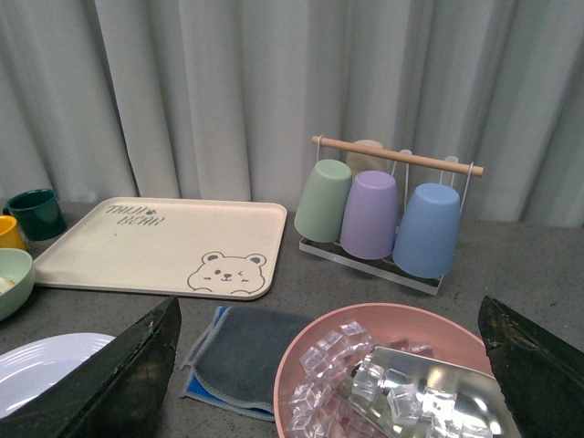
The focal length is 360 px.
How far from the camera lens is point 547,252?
609mm

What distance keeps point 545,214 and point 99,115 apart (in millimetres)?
864

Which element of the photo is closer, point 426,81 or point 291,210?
point 426,81

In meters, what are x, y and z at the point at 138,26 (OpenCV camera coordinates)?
(-0.243, -0.311, 0.566)

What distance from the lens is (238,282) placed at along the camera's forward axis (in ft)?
1.779

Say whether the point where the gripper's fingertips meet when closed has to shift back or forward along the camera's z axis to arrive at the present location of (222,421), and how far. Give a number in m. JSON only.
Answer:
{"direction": "forward", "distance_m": 0.259}

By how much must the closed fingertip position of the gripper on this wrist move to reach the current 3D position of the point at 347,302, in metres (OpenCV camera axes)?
(0.069, 0.088, 0.409)

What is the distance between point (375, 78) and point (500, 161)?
28.5 cm

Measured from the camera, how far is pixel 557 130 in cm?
63.4

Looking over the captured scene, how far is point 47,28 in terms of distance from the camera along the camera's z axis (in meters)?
0.580

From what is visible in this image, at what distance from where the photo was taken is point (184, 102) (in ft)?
2.132

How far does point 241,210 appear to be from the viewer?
0.730 meters

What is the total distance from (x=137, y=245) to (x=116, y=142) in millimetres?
214

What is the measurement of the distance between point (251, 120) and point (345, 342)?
45.1 cm

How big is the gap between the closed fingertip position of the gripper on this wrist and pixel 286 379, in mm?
234

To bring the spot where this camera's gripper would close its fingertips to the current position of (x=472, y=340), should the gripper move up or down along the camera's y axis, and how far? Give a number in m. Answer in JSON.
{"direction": "down", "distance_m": 0.083}

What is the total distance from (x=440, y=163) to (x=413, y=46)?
0.713ft

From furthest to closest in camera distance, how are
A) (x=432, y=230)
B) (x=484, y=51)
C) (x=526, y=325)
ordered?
1. (x=484, y=51)
2. (x=432, y=230)
3. (x=526, y=325)

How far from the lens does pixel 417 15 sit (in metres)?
0.550

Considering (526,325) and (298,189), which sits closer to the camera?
(526,325)

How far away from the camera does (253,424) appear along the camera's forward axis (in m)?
0.356

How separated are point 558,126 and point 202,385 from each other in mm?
703

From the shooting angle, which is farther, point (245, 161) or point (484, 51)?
point (245, 161)

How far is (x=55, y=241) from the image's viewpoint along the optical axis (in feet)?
2.128

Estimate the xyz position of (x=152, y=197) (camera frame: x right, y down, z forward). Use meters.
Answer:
(-0.290, -0.054, 0.752)

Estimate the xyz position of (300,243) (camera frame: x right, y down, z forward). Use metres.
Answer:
(0.014, 0.033, 0.608)

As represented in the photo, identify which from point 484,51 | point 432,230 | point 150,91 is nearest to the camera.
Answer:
point 432,230
